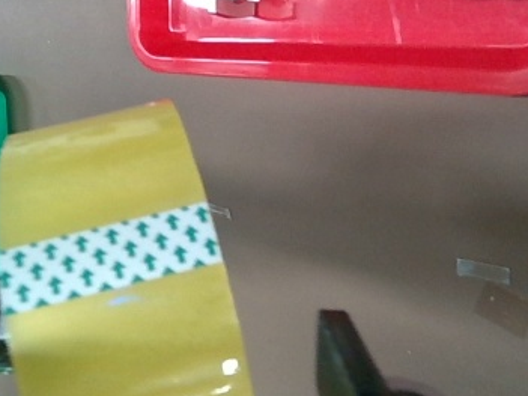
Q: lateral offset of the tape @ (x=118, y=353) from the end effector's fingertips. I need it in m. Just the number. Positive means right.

-0.009

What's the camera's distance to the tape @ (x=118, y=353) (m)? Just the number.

0.147

